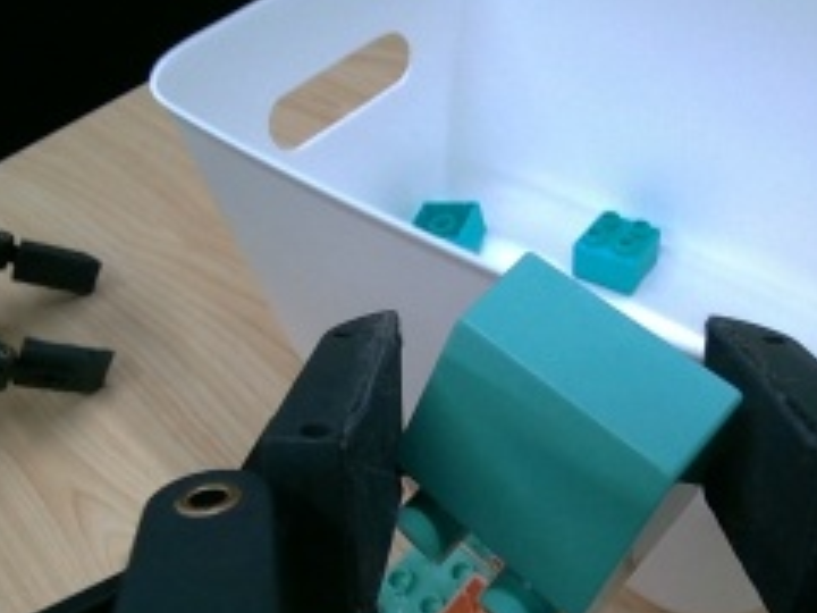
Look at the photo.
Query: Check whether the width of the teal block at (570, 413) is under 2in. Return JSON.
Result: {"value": true}
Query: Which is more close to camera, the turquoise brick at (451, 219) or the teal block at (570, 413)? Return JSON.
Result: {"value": "teal block"}
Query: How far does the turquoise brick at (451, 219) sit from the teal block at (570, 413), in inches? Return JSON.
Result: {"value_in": 11.7}
